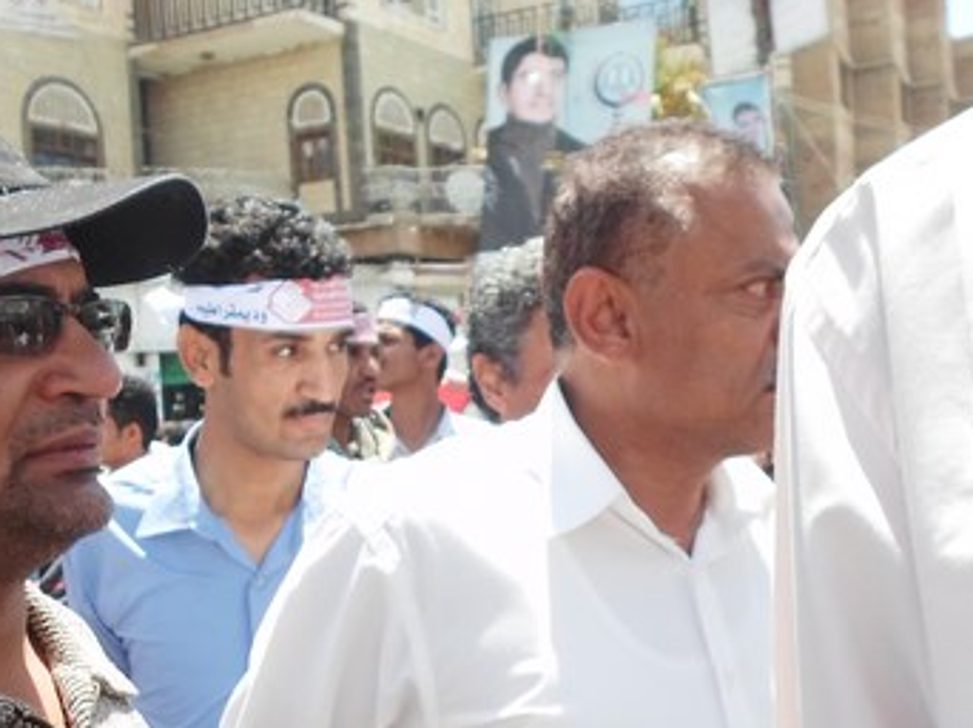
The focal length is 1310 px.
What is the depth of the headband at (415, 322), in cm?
315.0
